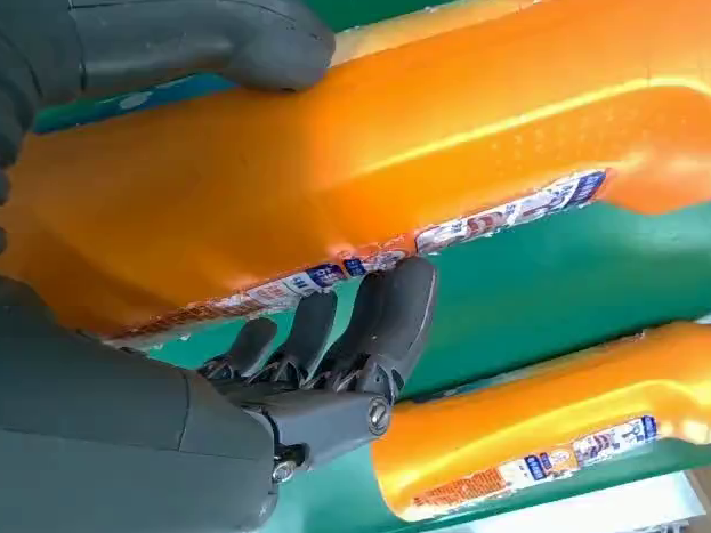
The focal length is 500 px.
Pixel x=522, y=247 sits 21.1 centimetres from the camera.
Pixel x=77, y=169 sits 11.3 centimetres from the camera.
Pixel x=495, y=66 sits 11.4 centimetres from the camera.
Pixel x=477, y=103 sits 11.3 centimetres from the camera.
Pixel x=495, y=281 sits 22.6 centimetres from the camera.
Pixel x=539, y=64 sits 11.3 centimetres from the camera.
